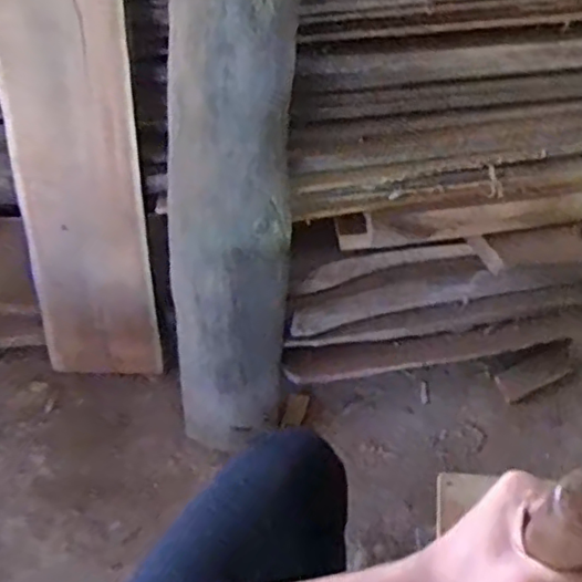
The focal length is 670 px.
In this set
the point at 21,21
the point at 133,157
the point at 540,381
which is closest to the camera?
the point at 21,21

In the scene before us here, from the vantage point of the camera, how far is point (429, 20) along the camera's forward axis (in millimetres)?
1151

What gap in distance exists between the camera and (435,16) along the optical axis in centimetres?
115.2

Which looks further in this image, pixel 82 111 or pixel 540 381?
pixel 540 381

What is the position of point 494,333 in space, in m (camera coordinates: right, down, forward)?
(0.396, 0.081, 1.290)

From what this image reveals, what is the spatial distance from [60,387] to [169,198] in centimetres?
52.1

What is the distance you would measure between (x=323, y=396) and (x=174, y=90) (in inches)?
24.82

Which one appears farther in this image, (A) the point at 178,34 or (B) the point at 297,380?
(B) the point at 297,380

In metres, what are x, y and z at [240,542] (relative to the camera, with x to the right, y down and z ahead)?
(-0.048, 0.249, 0.708)

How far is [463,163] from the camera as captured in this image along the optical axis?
1214 millimetres

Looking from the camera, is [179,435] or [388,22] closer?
[388,22]

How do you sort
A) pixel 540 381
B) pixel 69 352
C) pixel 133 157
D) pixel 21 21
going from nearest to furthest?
1. pixel 21 21
2. pixel 133 157
3. pixel 540 381
4. pixel 69 352

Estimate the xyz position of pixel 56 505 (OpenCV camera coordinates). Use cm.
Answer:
(-42.5, 38.7, 132.0)

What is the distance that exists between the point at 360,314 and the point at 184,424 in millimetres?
397

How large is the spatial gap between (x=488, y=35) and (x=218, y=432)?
887 mm

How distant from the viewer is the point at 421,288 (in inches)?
50.92

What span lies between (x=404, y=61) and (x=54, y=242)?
0.737 metres

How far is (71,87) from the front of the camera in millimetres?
1144

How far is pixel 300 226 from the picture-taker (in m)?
1.258

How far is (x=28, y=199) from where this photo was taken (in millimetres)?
1272

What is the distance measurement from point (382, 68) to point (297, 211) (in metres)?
0.306

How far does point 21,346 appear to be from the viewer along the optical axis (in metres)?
1.463

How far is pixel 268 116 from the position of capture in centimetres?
110.3
